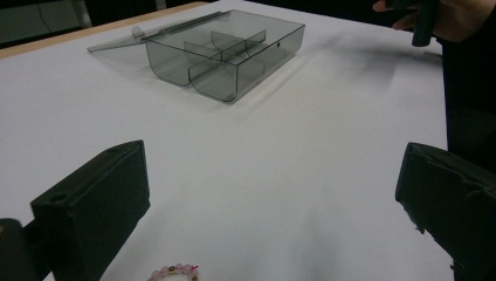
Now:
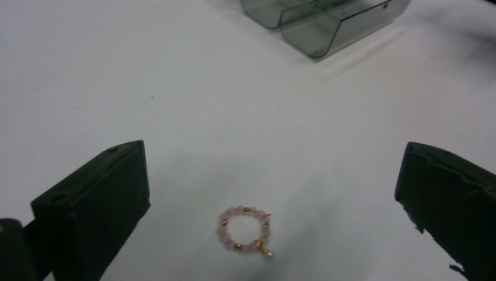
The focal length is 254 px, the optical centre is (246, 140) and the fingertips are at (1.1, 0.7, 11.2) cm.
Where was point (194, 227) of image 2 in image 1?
out of view
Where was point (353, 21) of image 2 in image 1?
[251, 63]
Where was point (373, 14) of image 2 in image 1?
[270, 53]
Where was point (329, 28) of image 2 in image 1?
[233, 73]
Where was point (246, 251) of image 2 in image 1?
out of view
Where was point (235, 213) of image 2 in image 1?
[160, 276]
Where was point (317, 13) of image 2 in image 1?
[222, 64]
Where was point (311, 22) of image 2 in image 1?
[222, 71]
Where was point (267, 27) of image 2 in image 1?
[180, 85]
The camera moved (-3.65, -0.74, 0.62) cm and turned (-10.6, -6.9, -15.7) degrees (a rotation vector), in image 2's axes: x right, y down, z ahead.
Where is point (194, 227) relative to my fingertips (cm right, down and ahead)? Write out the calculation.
Same point in image 1: out of view, so can't triangulate
Depth ~ 13.2 cm
Right of the camera = (x - centre x) * depth / focal length = (194 - 246) * 13.2 / 254 = -2.7 cm
Down from the camera = (y - centre y) * depth / focal length = (227 - 140) * 13.2 / 254 = 4.5 cm
From the fingertips = (right, down, depth) - fingertips = (-2.7, 4.5, 13.2) - (1.1, 0.7, 11.2) = (-3.8, 3.8, 2.0) cm
If I closed now, would that point be between the fingertips? no
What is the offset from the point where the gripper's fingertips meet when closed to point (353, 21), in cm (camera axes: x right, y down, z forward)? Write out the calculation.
Same point in image 1: (251, 63)
Lens distortion: small
With the camera's turn undone = (251, 63) rotated by (10.6, 6.9, 15.7) degrees = (313, 16)
Shift in x = 313 - 353 = -40 px
Pixels from centre = 313 - 246 = 67 px
Depth = (focal length * move right - pixels from centre * move ahead) / shift = (254 * (-3.65) - 67 * 0.62) / (-40) = (-927.1 - 41.54) / (-40) = -968.64 / (-40) = 24.2 cm
Right of the camera = (x - centre x) * depth / focal length = (353 - 246) * 24.2 / 254 = 10.2 cm
Down from the camera = (y - centre y) * depth / focal length = (21 - 140) * 24.2 / 254 = -11.3 cm
From the fingertips = (right, down, depth) - fingertips = (10.2, -11.3, 24.2) - (1.1, 0.7, 11.2) = (9.1, -12.0, 13.0) cm
If I closed now, would that point be between the fingertips? no
